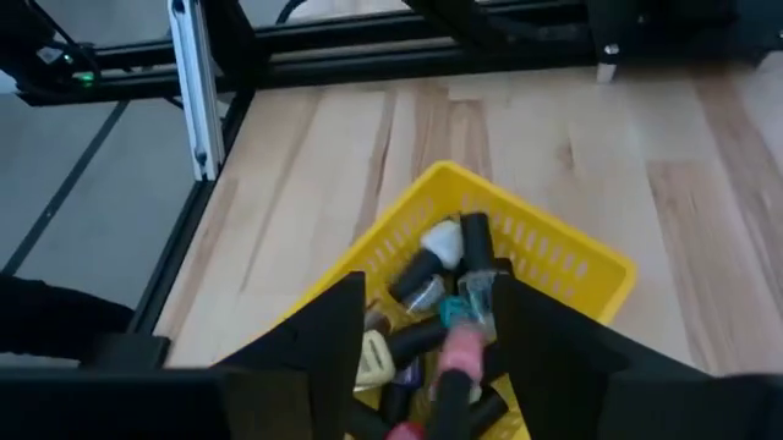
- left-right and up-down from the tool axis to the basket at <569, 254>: 2.9 inches right; 1.0 inches down
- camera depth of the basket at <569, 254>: 7.5 inches
